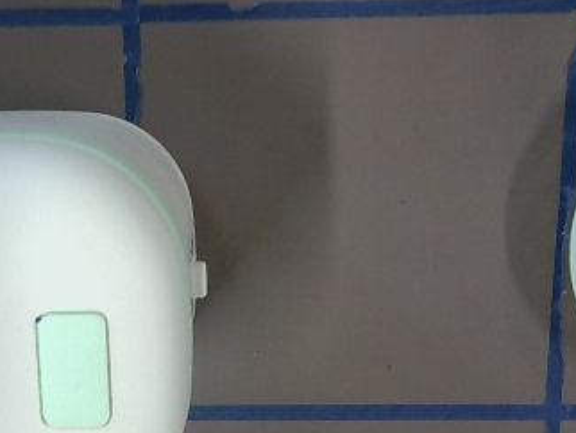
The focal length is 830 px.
Operator: Does a 0.5 inches opening suffice to grasp the button near column 72, row 337 across its width? Reply YES or NO.
Robot: NO
Operator: Give an estimate of the overall length of the button near column 72, row 337.
Robot: ~1.8 inches
Operator: What's the camera's distance to the button near column 72, row 337?
Robot: ~11.7 inches
